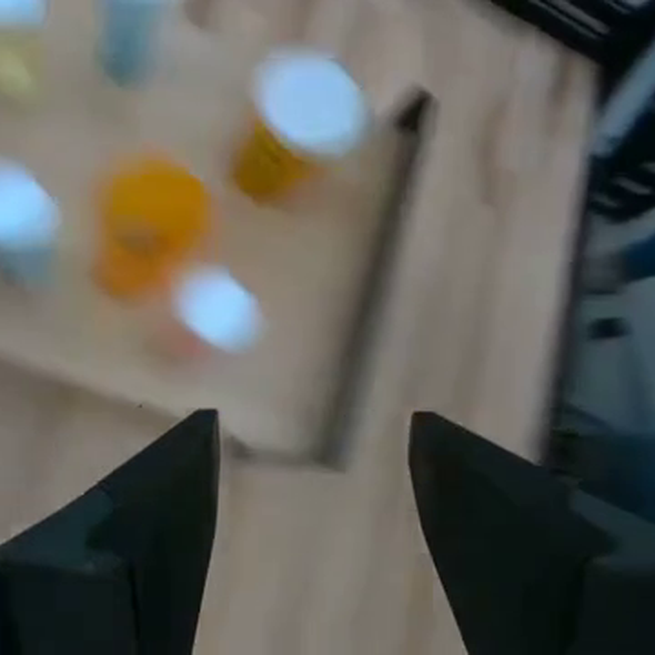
Told to pick the object farther left in the photo, which should the robot choose: the white-capped yellow bottle at (10, 55) or the pale white cap at (215, 306)?

The white-capped yellow bottle.

If a cloth were dragged sideways across the view toward the right, which would be the final one it met, the pale white cap at (215, 306) or the white-capped yellow bottle at (10, 55)?

The pale white cap.

Suppose the photo is turned upside down. Does the pale white cap at (215, 306) end up nearer the top than the white-capped yellow bottle at (10, 55)?

Yes.

